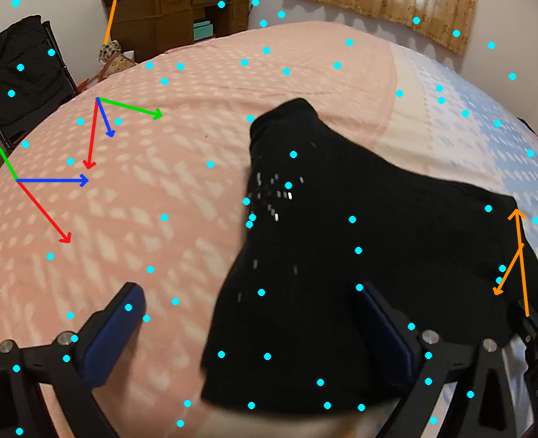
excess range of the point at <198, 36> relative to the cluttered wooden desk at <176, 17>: 31.6 cm
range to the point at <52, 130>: 16.9 cm
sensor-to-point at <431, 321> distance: 9.5 cm
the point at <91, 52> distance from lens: 109.0 cm
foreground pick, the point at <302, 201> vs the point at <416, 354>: the point at <416, 354>
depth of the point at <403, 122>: 26.3 cm
